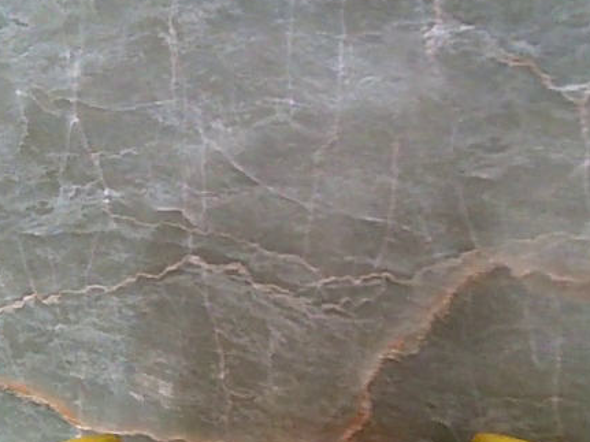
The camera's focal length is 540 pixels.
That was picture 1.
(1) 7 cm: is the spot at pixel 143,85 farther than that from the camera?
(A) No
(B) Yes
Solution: B
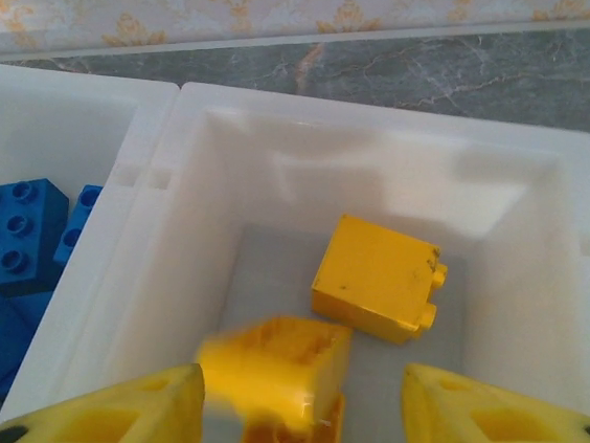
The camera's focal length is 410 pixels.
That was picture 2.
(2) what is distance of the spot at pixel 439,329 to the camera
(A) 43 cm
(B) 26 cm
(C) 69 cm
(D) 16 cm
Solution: D
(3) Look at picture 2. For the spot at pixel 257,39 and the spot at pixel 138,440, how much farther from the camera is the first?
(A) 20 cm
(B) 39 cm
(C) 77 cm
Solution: A
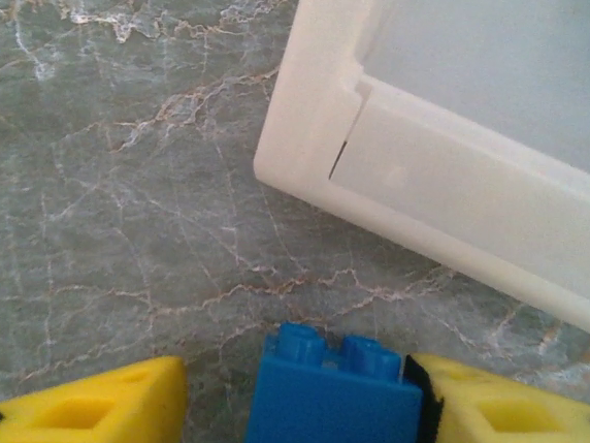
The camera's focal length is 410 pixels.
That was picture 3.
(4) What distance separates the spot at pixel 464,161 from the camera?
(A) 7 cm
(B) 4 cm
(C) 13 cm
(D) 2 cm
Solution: A
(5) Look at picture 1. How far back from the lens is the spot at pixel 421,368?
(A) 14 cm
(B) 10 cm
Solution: B
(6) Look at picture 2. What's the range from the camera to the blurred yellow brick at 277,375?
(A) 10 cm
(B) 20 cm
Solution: A
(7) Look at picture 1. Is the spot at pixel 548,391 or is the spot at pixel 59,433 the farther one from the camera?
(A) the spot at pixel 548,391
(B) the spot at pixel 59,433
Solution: B
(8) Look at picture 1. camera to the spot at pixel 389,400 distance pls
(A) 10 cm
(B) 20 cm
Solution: A
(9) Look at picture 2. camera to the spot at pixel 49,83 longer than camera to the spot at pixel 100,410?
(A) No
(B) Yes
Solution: B
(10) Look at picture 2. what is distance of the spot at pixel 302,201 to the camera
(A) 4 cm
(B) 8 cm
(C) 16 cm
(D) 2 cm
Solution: C
